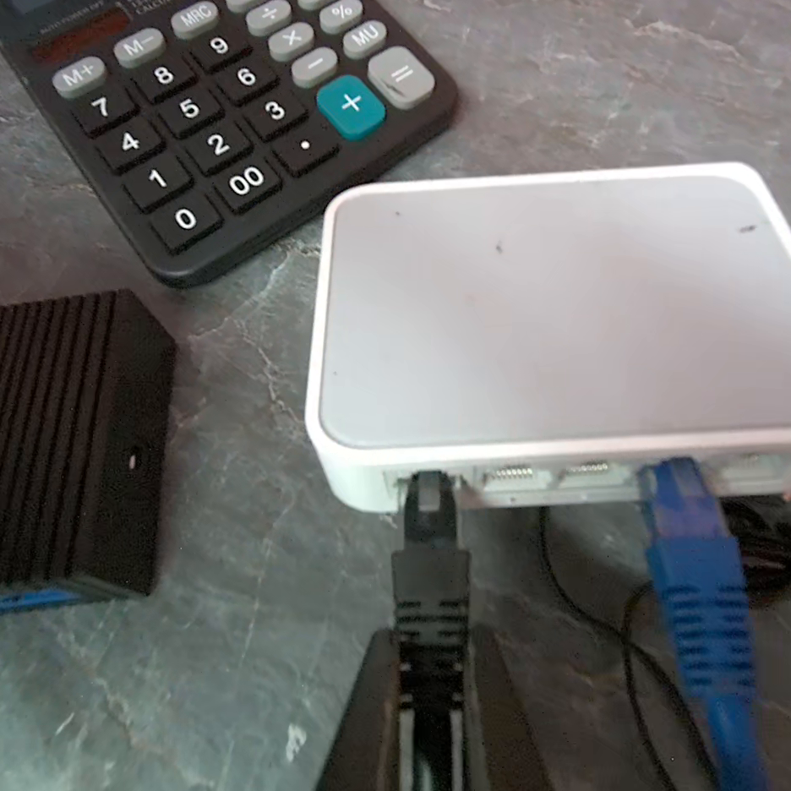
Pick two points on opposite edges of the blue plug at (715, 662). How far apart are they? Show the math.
True size ≈ 1.2 cm
Opposite edges: (679, 669), (753, 655)
Apparent size = √((753 − 679)² + (669 − 655)²) = 75 px
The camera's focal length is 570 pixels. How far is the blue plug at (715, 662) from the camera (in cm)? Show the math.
Distance = focal length × true size / apparent size = 570 × 1.2 / 75 = 9.1 cm
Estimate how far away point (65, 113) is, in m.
0.18
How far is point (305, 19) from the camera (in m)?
0.21
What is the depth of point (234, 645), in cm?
13.2
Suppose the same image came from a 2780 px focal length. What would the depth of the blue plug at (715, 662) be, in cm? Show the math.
Distance = focal length × true size / apparent size = 2780 × 1.2 / 75 = 44.5 cm
